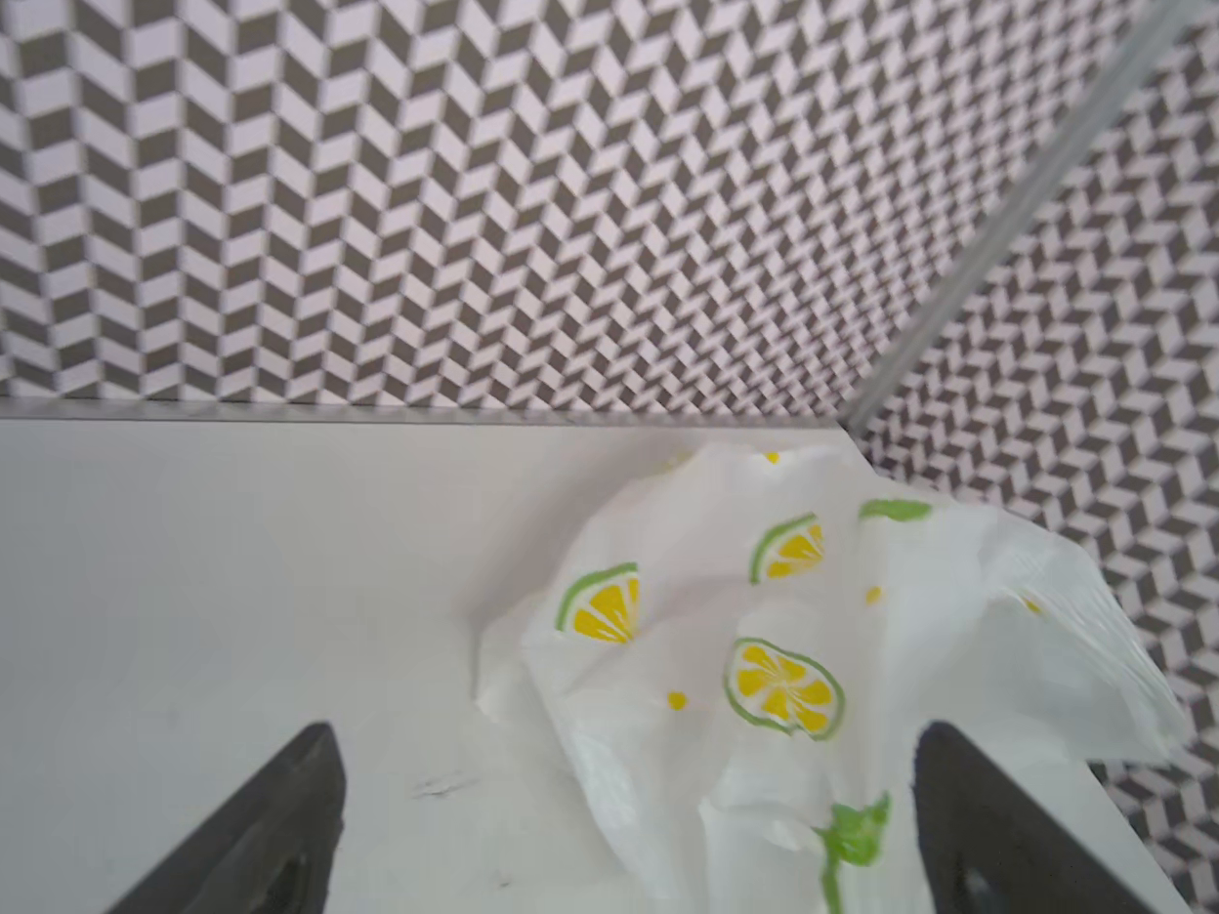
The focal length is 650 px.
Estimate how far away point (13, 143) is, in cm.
36.0
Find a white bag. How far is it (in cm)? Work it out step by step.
Position in the image: (775, 610)
Opposite edges: (594, 816), (1041, 529)
Apparent size = sqrt((1041 - 594)^2 + (816 - 529)^2) = 531 px
True size: about 31.7 cm
Distance from the camera = focal length * true size / apparent size = 650 * 31.7 / 531 = 38.8 cm
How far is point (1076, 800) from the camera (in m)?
0.586
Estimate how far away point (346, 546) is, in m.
0.477
